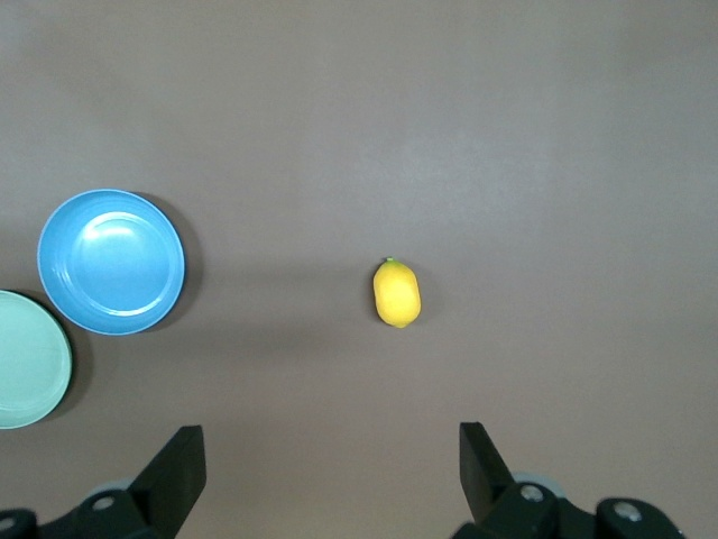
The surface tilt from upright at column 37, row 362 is 89 degrees.
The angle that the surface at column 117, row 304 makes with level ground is 4 degrees.
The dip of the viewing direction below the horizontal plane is 83 degrees.
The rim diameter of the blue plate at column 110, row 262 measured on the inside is 183 mm.
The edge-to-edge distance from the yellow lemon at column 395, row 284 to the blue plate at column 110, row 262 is 257 mm.
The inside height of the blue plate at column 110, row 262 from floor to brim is 17 mm.
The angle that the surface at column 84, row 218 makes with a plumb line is 72 degrees.
